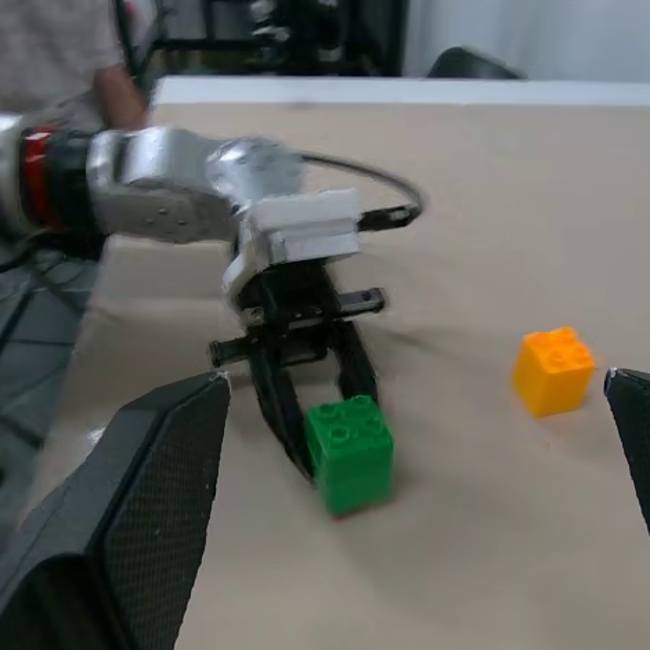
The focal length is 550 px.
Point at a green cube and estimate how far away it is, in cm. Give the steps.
Position in the image: (347, 432)
Opposite edges: (340, 402), (364, 506)
Apparent span = √((364 − 340)² + (506 − 402)²) = 107 px
Physical span ≈ 5.0 cm
Distance = focal length × physical span ÷ apparent span = 550 × 5.0 ÷ 107 = 25.7 cm
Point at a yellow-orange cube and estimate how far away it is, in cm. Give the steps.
Position in the image: (556, 365)
Opposite edges: (514, 379), (594, 363)
Apparent span = √((594 − 514)² + (379 − 363)²) = 82 px
Physical span ≈ 4.5 cm
Distance = focal length × physical span ÷ apparent span = 550 × 4.5 ÷ 82 = 30.2 cm
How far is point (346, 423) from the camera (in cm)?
24.9
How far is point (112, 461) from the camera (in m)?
0.07
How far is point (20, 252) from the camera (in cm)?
32.7
